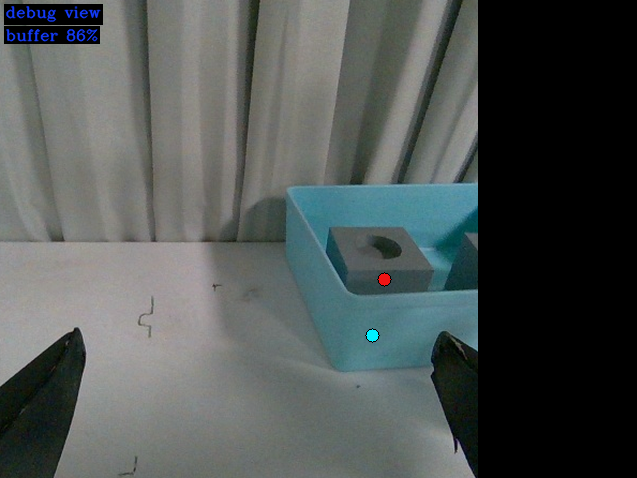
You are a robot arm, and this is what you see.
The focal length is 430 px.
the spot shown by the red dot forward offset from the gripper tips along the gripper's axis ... 10.7 in
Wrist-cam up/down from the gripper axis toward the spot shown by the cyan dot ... down
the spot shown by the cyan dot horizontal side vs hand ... right
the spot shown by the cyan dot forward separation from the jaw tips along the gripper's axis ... 9.0 in
